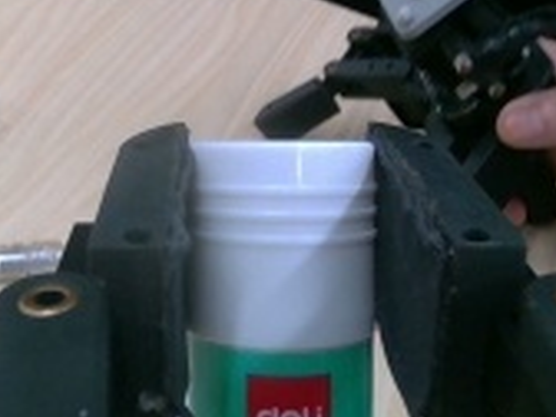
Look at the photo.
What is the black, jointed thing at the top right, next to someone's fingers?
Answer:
another robot gripper
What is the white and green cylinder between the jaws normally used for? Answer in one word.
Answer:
gluing
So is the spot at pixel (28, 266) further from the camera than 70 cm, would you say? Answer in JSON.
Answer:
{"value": false}
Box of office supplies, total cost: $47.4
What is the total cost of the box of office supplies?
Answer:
The box of office supplies costs $47.4 in total.
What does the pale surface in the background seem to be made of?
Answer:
light wood
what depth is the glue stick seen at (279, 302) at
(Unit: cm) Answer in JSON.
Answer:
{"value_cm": 9.0}
